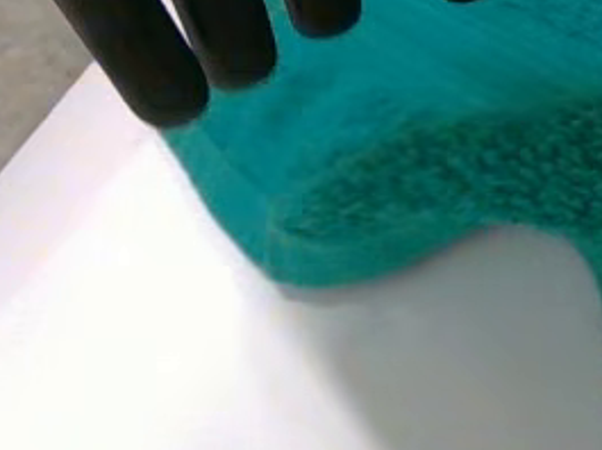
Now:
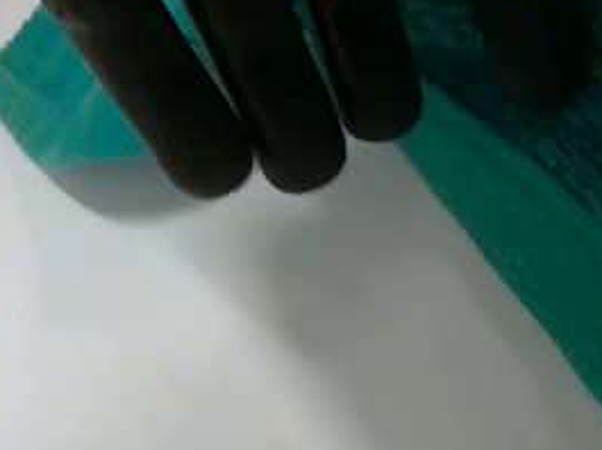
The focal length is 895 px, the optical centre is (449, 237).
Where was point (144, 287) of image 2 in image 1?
[314, 352]
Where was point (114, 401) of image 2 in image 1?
out of view
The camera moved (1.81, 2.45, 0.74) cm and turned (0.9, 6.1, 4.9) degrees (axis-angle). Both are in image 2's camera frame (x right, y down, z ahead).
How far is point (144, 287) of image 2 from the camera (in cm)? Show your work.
Match in image 1: (314, 352)
Lens distortion: small
Without the rotation = (314, 352) rotated by (-0.9, -6.1, -4.9) degrees = (226, 384)
Parallax in y = 384 − 287 = 97 px
Pixels from centre = 384 − 237 = 147 px
Depth = (focal length × move down − pixels from centre × move ahead) ÷ parallax = (895 × 2.45 − 147 × 0.74) ÷ 97 = (2192.75 − 108.78) ÷ 97 = 2083.97 ÷ 97 = 21.5 cm
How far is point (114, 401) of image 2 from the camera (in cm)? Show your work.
Match in image 1: out of view, so can't triangulate
Estimated depth ≈ 19.7 cm
